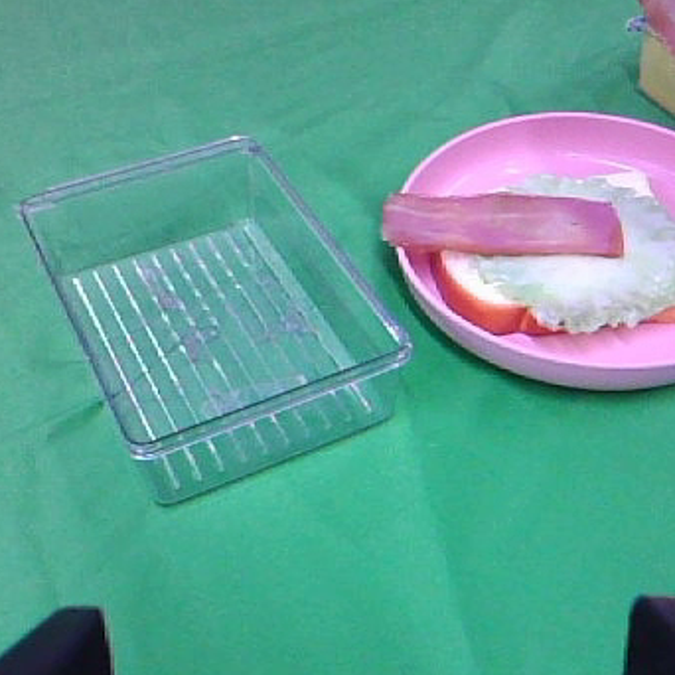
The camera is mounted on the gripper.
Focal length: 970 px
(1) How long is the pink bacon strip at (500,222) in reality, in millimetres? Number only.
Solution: 123
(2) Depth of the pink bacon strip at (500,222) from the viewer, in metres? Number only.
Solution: 0.509
